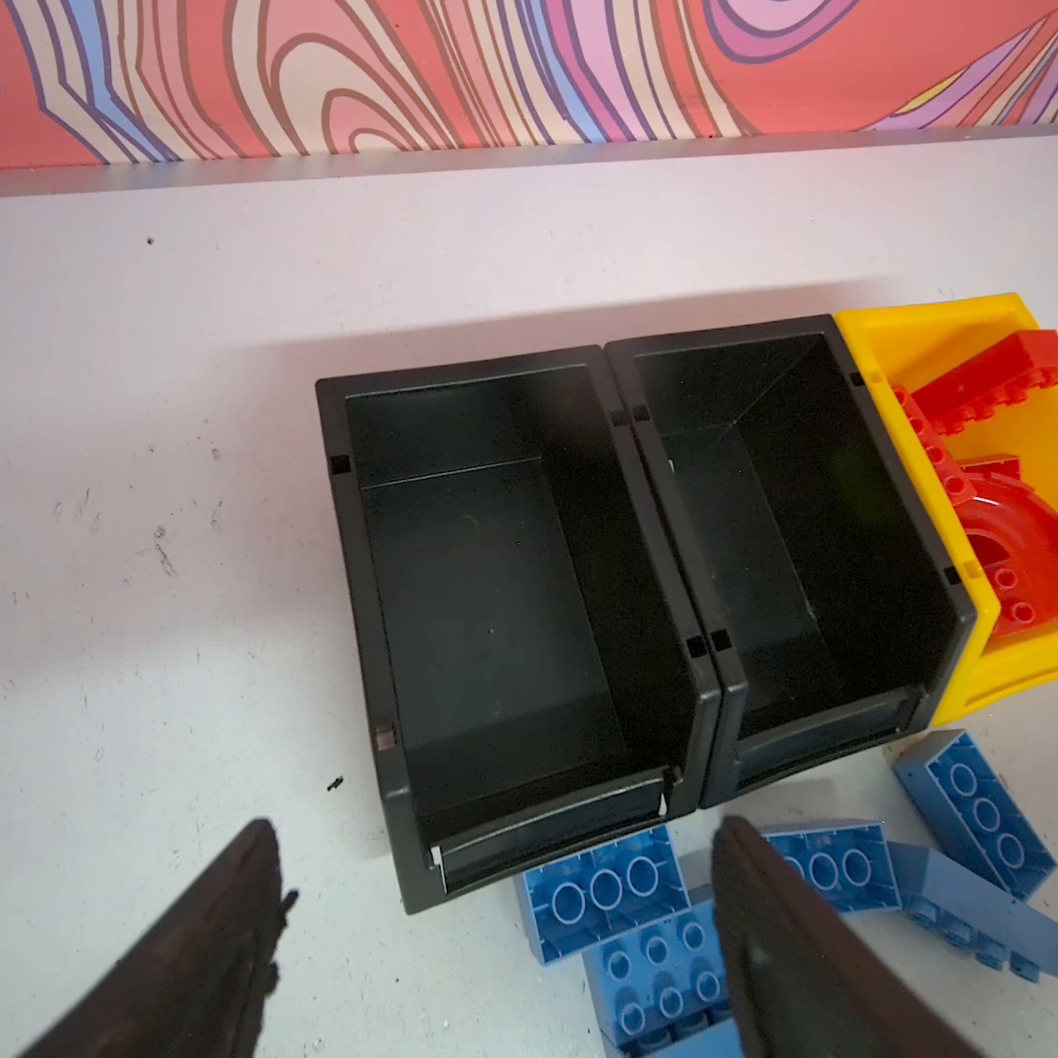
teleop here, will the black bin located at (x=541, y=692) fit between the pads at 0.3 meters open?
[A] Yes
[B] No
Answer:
A
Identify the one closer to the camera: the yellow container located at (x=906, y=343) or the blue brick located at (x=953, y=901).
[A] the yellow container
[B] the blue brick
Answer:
B
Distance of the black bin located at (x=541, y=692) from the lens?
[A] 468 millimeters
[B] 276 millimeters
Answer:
B
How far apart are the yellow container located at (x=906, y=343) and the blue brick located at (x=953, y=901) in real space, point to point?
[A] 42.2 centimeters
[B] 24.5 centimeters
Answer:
B
